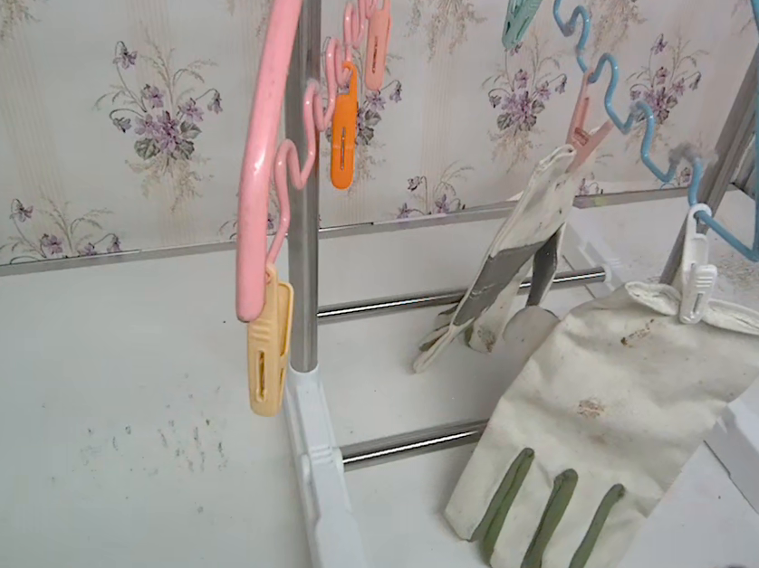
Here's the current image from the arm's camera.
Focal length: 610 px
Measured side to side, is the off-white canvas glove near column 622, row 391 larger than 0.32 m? nope
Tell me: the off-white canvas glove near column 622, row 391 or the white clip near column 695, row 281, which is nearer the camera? white clip
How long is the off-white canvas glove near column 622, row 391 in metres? 0.215
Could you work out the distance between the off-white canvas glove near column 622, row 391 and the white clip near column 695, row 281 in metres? 0.098
